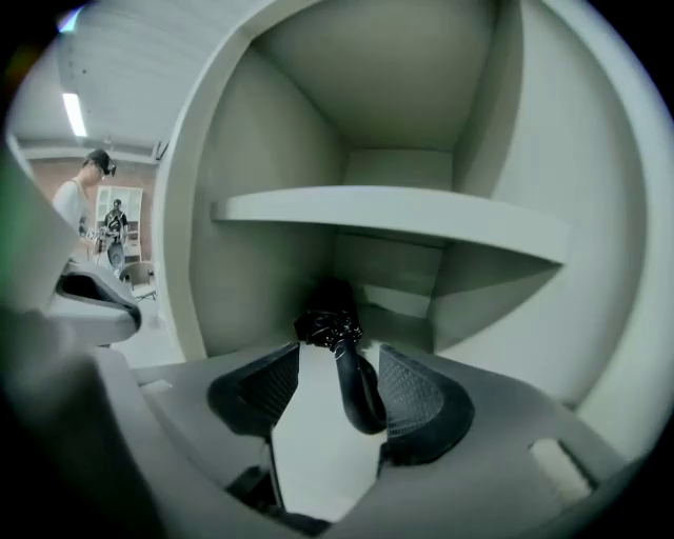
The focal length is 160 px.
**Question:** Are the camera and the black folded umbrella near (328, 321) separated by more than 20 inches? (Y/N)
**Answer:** N

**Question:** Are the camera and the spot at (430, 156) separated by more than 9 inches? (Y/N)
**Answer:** Y

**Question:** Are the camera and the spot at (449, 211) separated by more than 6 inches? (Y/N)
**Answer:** N

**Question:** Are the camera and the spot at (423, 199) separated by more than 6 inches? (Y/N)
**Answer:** N

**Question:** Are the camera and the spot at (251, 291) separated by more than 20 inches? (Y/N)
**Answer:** N

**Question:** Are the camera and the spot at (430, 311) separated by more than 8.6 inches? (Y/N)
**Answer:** Y

